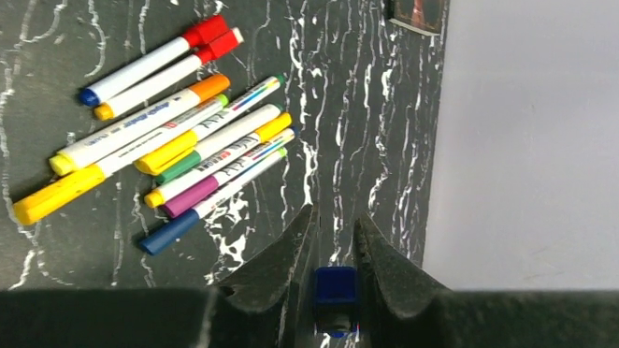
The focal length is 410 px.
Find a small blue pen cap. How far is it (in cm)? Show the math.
Location: (174, 230)
Endpoints: (144, 250), (198, 214)
Size in the image = sqrt((198 - 144)**2 + (250 - 214)**2) = 65 px
Real size ~ 4.1 cm
Depth = focal length * real size / size in the image = 410 * 4.1 / 65 = 25.9 cm
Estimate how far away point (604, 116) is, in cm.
64.9
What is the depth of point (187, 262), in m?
0.28
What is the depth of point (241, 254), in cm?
33.1
